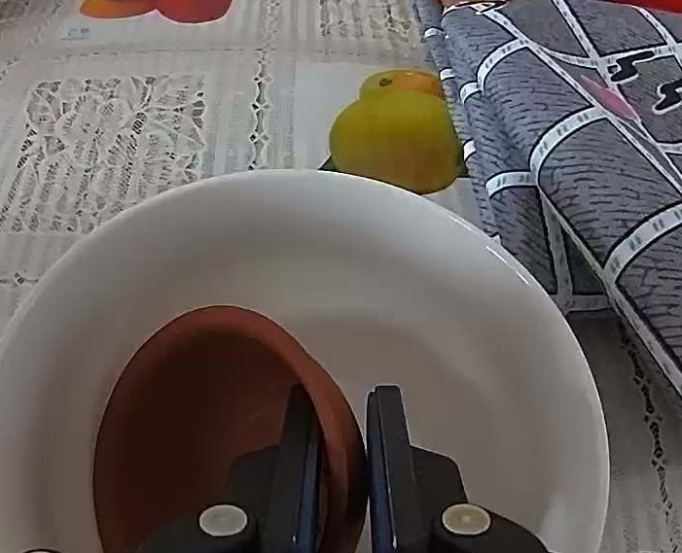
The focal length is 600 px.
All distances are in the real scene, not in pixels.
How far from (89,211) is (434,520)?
6.73 inches

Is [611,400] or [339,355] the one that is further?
[611,400]

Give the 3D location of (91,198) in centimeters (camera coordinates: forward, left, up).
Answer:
(20.6, 9.2, 2.8)

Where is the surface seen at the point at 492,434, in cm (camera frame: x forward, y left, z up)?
(12.6, -3.3, -3.5)

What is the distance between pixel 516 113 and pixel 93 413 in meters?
0.145

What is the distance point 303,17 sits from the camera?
0.278 m

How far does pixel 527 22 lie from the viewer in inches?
7.93

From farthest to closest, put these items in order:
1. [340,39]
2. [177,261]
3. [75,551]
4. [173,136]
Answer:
[340,39], [173,136], [177,261], [75,551]

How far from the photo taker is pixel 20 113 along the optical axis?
227 millimetres

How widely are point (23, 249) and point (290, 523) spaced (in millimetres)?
160

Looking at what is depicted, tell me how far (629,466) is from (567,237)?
0.238ft

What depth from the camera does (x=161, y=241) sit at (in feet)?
0.428

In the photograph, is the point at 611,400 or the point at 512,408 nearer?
the point at 512,408

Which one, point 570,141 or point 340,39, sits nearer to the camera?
point 570,141

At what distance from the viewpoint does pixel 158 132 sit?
0.735ft

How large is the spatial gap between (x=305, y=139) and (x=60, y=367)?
0.454ft

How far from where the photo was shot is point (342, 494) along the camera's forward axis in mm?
100

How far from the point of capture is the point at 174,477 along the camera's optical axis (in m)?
0.121

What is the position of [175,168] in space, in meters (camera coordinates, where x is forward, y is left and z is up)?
(0.216, 0.062, 0.040)

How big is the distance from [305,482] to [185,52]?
0.219 meters

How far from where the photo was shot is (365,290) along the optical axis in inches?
5.59

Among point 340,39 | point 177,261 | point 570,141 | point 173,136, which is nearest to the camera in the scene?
point 177,261

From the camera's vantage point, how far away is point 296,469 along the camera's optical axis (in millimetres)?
90
